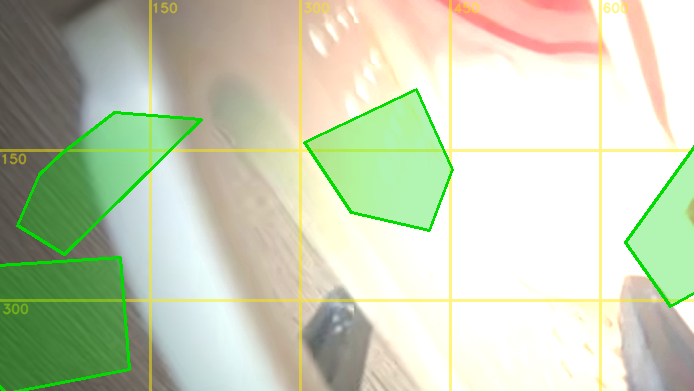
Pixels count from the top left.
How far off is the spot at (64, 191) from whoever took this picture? approx. 255 mm
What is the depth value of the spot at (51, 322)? approx. 272 mm
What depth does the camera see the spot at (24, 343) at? approx. 275 mm
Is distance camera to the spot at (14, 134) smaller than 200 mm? no
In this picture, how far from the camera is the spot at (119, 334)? approx. 272 mm
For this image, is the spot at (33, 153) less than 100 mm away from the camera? no
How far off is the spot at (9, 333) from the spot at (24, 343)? approx. 7 mm
